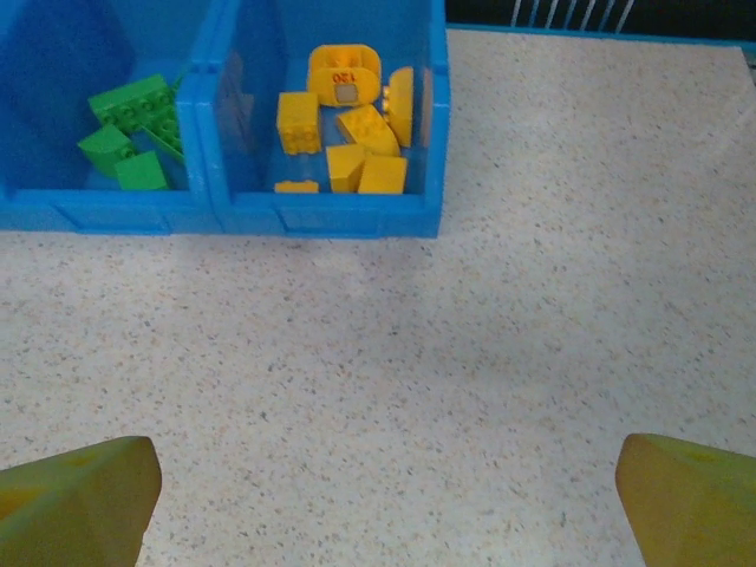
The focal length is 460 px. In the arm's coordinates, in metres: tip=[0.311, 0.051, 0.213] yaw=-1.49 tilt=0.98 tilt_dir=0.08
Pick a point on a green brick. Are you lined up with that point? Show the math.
Green brick: at (139, 171)
Spot straight below the gripper: (387, 519)
Gap right in the image ≈ -0.185 m
Gap up in the image ≈ 0.235 m
Image right, in the arm's axes = (cos(yaw), sin(yaw)) = (cos(-1.49), sin(-1.49)) = (0.081, -0.997)
Image up, in the arm's axes = (-sin(yaw), cos(yaw)) = (0.997, 0.081)
Move = gap right × image right + gap up × image up = -0.185 × (0.081, -0.997) + 0.235 × (0.997, 0.081) = (0.219, 0.203) m
New position = tip + move = (0.311, 0.051) + (0.219, 0.203) = (0.530, 0.254) m
Distance to move = √(0.219² + 0.203²) = 0.299 m
Lined up (within 0.02 m)? 0.299 ≥ 0.02, so no
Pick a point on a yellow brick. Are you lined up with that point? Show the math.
Yellow brick: at (384, 174)
Spot straight below the gripper: (387, 519)
Gap right in the image ≈ 0.000 m
Gap up in the image ≈ 0.228 m
Image right, in the arm's axes = (cos(yaw), sin(yaw)) = (cos(-1.49), sin(-1.49)) = (0.081, -0.997)
Image up, in the arm's axes = (-sin(yaw), cos(yaw)) = (0.997, 0.081)
Move = gap right × image right + gap up × image up = 0.000 × (0.081, -0.997) + 0.228 × (0.997, 0.081) = (0.227, 0.018) m
New position = tip + move = (0.311, 0.051) + (0.227, 0.018) = (0.538, 0.069) m
Distance to move = √(0.227² + 0.018²) = 0.228 m
Lined up (within 0.02 m)? 0.228 ≥ 0.02, so no
